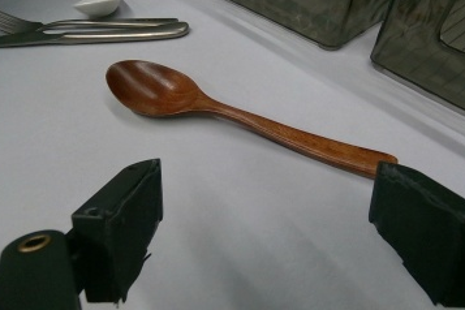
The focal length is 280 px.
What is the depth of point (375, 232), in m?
0.128
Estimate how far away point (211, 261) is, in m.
0.126
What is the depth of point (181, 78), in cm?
18.3
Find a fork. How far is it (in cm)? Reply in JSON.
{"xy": [9, 24], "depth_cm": 26.3}
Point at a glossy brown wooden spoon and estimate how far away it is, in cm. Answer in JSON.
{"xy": [151, 87], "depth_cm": 17.8}
